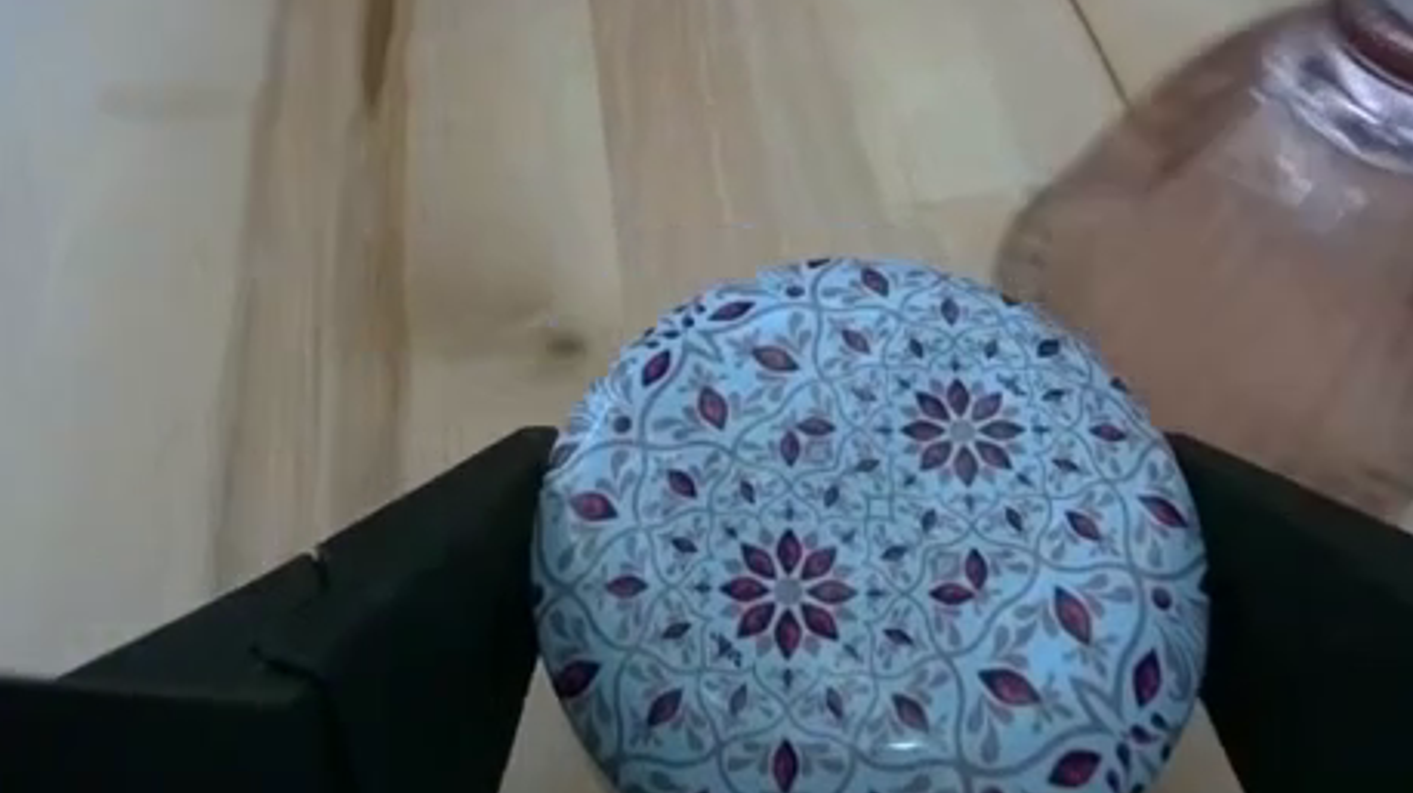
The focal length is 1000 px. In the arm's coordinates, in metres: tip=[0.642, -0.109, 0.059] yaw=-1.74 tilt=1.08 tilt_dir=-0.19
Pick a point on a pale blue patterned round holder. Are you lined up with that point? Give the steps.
Pale blue patterned round holder: pixel (874, 609)
Where the gripper would land if lowered straight down: (857, 473)
Gap right in the image ≈ -0.002 m
Gap up in the image ≈ -0.023 m
Image right, in the arm's axes = (cos(yaw), sin(yaw)) = (cos(-1.74), sin(-1.74)) = (-0.168, -0.986)
Image up, in the arm's axes = (-sin(yaw), cos(yaw)) = (0.986, -0.168)
Move = gap right · image right + gap up · image up = -0.002 · (-0.168, -0.986) + (-0.023) · (0.986, -0.168) = (-0.022, 0.006) m
Goal = tip + move = (0.642, -0.109) + (-0.022, 0.006) = (0.620, -0.103) m
Distance to move = √((-0.022)² + 0.006²) = 0.023 m
Lined up (within 0.02 m)? 0.023 ≥ 0.02, so no
